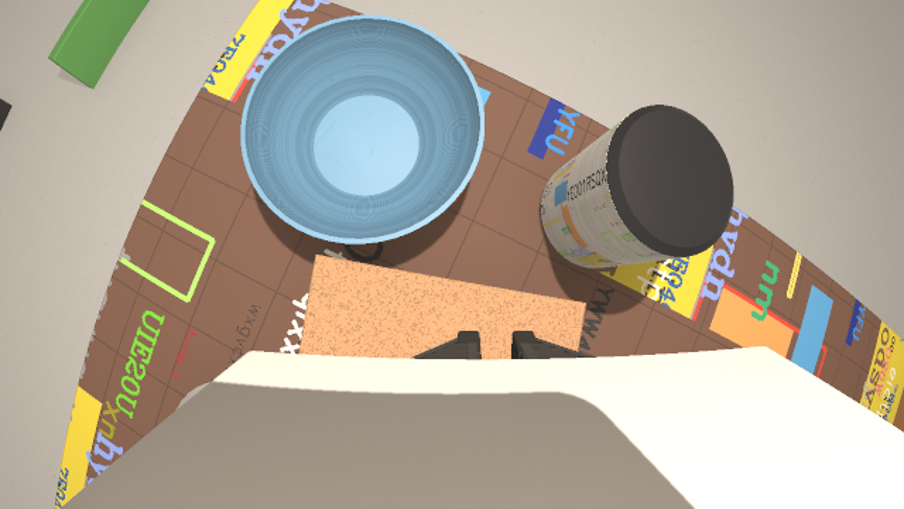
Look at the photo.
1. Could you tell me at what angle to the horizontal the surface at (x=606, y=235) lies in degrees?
about 90°
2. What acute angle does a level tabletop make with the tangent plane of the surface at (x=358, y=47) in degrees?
about 55°
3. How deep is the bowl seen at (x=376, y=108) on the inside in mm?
about 44 mm
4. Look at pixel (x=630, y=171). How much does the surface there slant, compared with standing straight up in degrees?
about 90°
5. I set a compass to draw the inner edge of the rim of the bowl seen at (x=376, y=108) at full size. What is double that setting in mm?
about 131 mm
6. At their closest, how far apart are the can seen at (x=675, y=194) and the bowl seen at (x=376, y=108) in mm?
about 50 mm
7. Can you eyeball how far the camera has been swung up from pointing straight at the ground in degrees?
about 8°
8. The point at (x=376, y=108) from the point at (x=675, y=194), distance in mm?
about 190 mm
